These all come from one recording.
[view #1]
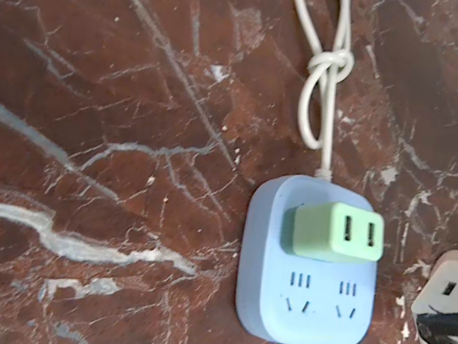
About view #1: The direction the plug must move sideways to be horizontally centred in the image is left.
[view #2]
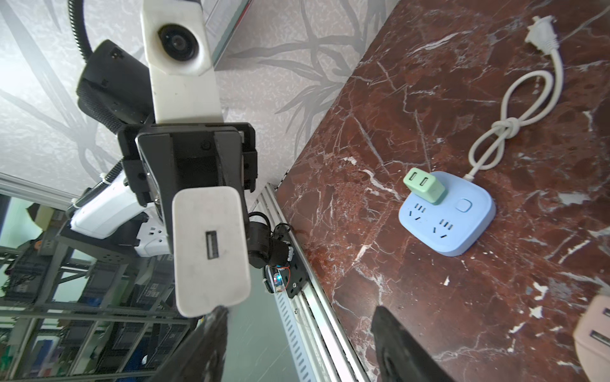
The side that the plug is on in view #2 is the left.
